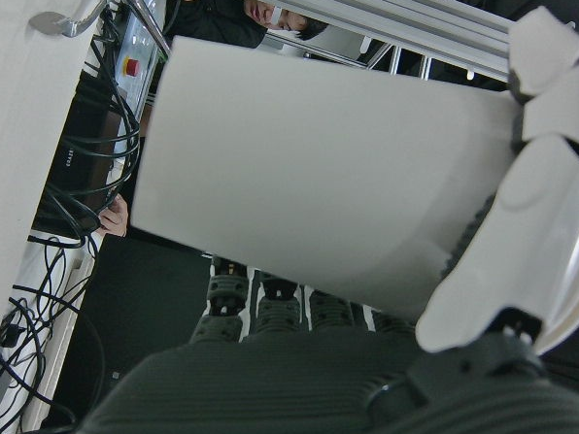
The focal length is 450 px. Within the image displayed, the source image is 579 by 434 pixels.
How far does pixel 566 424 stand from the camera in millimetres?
67

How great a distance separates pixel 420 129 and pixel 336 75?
2.4 centimetres

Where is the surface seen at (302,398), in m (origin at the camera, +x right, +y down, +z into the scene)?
(0.002, 0.033, 0.082)

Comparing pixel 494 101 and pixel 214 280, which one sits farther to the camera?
pixel 214 280

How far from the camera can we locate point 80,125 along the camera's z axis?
1.886 ft

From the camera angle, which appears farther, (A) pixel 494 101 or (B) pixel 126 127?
(B) pixel 126 127

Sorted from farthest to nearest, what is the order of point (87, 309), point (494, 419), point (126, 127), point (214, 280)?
point (87, 309) → point (126, 127) → point (214, 280) → point (494, 419)

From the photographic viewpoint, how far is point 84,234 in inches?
20.55

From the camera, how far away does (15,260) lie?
409 millimetres

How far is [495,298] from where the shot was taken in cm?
7.7

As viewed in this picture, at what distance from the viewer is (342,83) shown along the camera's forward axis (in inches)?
4.17

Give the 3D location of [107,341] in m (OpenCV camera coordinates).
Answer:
(-0.243, 0.166, 0.600)

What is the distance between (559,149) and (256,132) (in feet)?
0.202

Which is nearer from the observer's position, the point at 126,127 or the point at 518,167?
the point at 518,167

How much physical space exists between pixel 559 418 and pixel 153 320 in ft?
1.953

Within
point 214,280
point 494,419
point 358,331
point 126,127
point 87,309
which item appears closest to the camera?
point 494,419

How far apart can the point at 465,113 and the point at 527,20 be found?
0.023m

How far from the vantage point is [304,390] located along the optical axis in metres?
0.083

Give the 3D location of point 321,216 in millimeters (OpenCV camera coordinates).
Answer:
(7, 0, 105)

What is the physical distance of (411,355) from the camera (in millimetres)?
93

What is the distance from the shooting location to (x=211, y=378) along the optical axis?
3.39 inches

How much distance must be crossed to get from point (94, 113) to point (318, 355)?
565 millimetres

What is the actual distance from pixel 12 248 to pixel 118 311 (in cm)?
23.4
